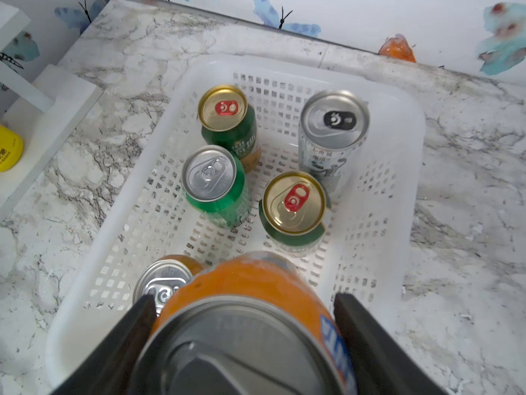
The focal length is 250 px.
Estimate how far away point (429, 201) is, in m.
0.310
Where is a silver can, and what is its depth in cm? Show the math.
Pixel: (334, 114)
Endpoints: (299, 130), (358, 152)
Size in the image = sqrt((358 - 299)^2 + (152 - 130)^2) = 63 px
Real size: about 4.9 cm
Depth = focal length * real size / size in the image = 250 * 4.9 / 63 = 19.4 cm
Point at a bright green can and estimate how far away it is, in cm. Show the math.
Pixel: (212, 175)
Endpoints: (186, 195), (245, 180)
Size in the image = sqrt((245 - 186)^2 + (195 - 180)^2) = 61 px
Real size: about 5.8 cm
Depth = focal length * real size / size in the image = 250 * 5.8 / 61 = 23.8 cm
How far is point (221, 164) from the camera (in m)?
0.243
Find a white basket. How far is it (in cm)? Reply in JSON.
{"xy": [152, 226], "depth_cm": 29.1}
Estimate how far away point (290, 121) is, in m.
0.333
